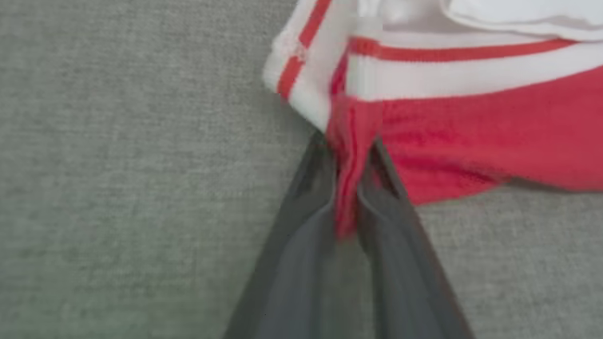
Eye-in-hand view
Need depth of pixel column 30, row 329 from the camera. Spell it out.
Nine centimetres.
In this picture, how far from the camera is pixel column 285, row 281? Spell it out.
Seven centimetres.
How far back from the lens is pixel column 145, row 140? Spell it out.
Ten centimetres.
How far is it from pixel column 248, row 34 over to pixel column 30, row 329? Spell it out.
Eight centimetres.
